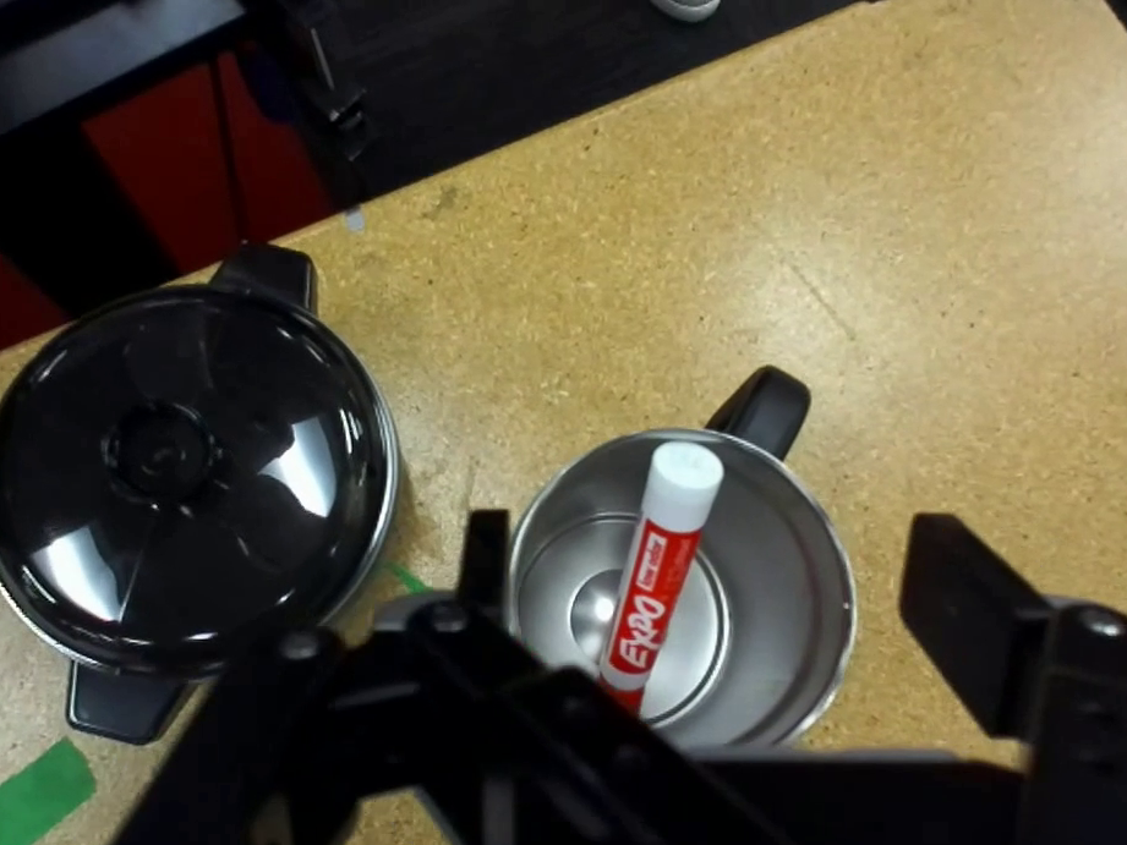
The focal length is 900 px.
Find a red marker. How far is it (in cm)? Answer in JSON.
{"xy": [683, 466], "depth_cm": 22.8}
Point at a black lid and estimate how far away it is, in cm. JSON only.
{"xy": [184, 499], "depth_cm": 24.6}
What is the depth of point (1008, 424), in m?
0.363
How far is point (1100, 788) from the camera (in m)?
0.082
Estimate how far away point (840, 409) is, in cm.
35.9
